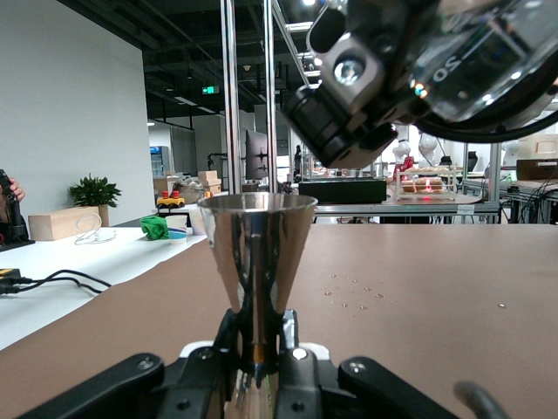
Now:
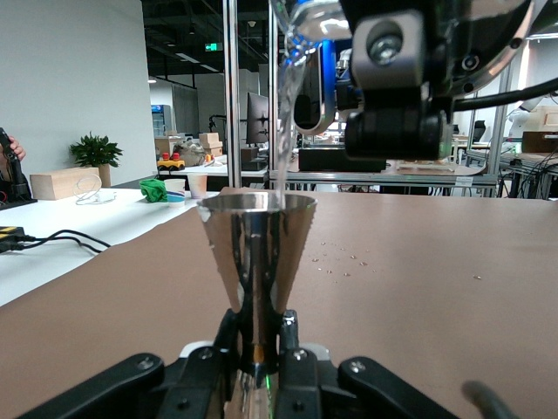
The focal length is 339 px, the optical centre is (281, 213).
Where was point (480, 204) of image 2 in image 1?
[486, 231]
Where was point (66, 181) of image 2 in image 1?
[65, 221]
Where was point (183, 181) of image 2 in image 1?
[185, 217]
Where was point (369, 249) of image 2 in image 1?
[382, 280]
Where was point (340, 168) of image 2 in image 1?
[340, 201]
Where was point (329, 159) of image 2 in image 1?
[327, 192]
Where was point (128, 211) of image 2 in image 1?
[129, 249]
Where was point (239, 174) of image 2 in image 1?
hidden
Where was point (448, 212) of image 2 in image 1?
[455, 239]
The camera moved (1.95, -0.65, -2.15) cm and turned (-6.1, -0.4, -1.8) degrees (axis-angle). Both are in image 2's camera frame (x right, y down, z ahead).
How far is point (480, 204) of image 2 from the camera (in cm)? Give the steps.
In image 1: (486, 231)
Lens distortion: small
Without the rotation = (486, 231) rotated by (6.1, 0.4, 1.8) degrees = (489, 201)
Parallax in x = 489 - 480 = 9 px, too small to triangulate
Estimated depth ≈ 106.3 cm
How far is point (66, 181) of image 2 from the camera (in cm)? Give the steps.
In image 1: (65, 221)
Lens distortion: small
Without the rotation = (65, 221) rotated by (6.1, 0.4, 1.8) degrees = (68, 178)
Parallax in y = 178 - 181 = -3 px, too small to triangulate
Estimated depth ≈ 124.0 cm
